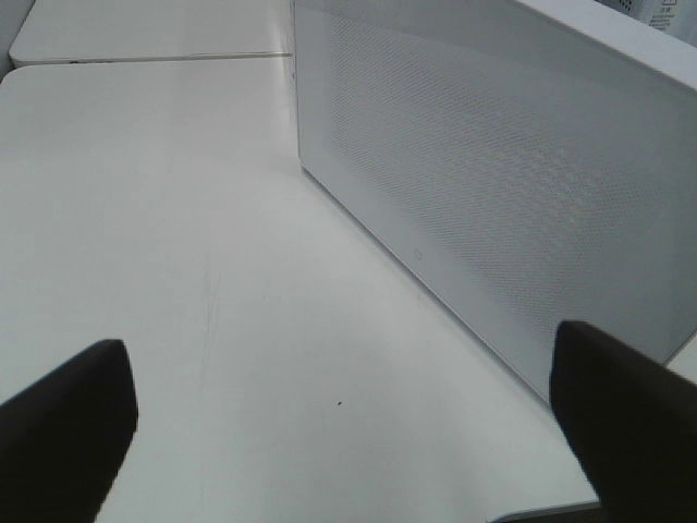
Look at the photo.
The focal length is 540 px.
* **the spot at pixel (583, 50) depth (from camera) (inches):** 9.7
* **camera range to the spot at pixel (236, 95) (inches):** 25.5
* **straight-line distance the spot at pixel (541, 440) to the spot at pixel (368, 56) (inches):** 11.6
